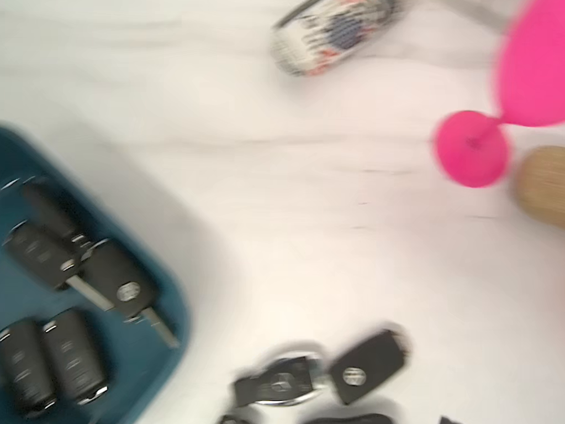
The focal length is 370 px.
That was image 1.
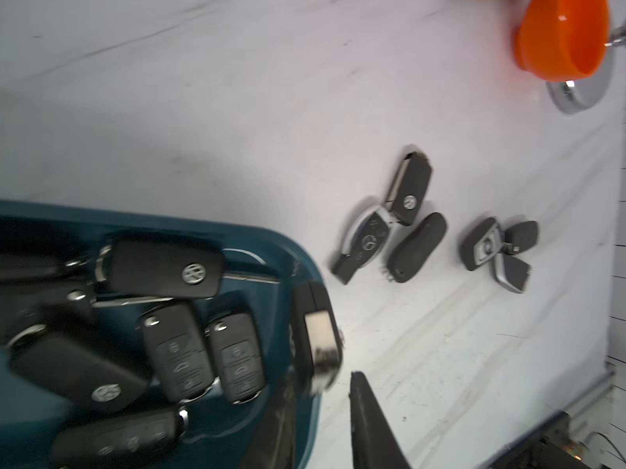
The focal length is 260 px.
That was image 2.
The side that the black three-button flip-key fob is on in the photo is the left.
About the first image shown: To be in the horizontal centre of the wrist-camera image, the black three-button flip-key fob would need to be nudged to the left.
